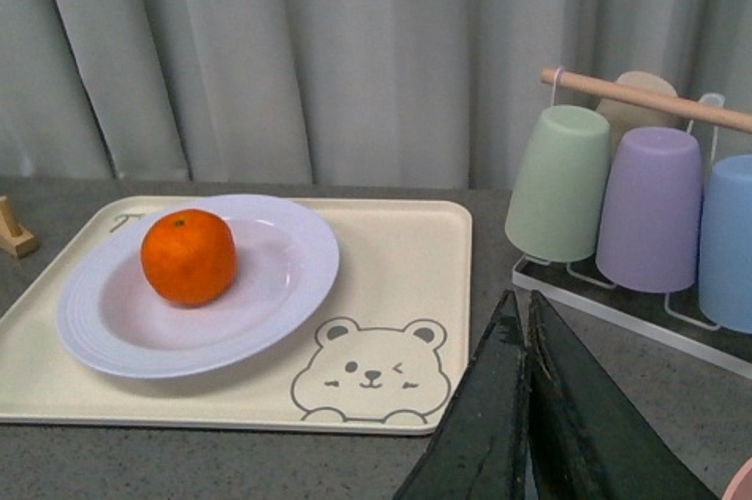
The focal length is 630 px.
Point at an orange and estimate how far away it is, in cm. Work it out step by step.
Pixel: (187, 250)
Edges: (177, 211), (200, 305)
Apparent size = √((200 − 177)² + (305 − 211)²) = 97 px
Actual size ≈ 8.0 cm
Distance = focal length × actual size ÷ apparent size = 630 × 8.0 ÷ 97 = 52.0 cm
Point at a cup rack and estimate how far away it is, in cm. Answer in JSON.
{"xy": [668, 318], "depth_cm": 50.6}
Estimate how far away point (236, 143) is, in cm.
68.5
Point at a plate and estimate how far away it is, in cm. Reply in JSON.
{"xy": [116, 326], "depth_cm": 48.7}
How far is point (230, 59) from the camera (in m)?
0.624
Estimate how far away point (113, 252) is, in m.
0.550
